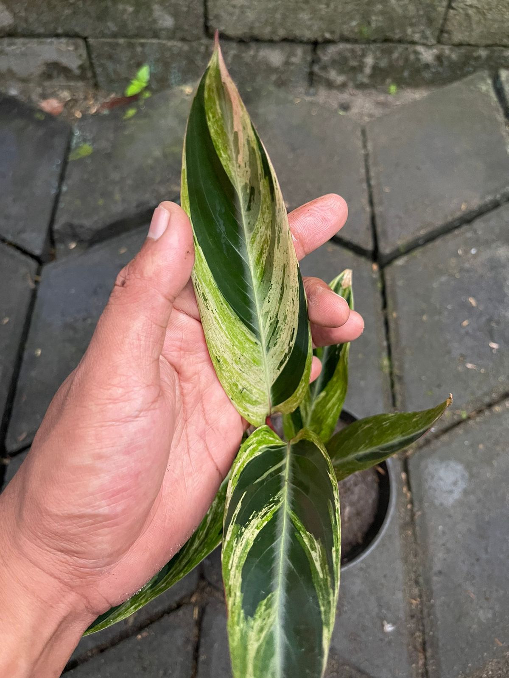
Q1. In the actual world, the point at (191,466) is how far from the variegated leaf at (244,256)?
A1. 11 centimetres.

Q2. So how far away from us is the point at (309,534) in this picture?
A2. 25 centimetres.

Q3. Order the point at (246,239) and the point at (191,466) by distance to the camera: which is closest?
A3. The point at (246,239).

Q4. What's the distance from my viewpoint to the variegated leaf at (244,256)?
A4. 26 centimetres.

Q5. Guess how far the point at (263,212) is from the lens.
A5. 25 centimetres.

